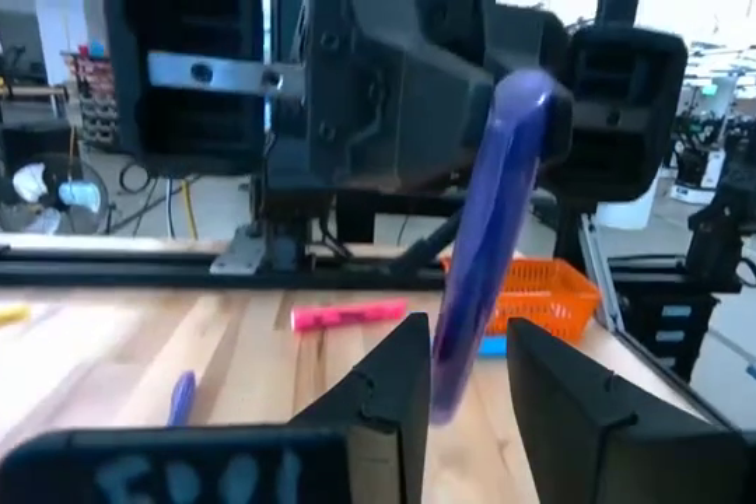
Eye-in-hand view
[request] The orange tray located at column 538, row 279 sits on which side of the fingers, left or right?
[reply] right
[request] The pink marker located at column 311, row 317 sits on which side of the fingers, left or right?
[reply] left
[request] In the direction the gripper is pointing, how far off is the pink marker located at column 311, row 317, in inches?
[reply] approximately 11.9 inches
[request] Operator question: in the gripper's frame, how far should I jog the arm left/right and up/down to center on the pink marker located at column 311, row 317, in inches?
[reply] left by 5.1 inches, down by 6.0 inches
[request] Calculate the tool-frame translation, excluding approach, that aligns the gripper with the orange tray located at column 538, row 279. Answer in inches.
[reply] right by 4.5 inches, down by 6.0 inches
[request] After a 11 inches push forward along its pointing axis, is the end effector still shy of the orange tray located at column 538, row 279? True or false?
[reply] true
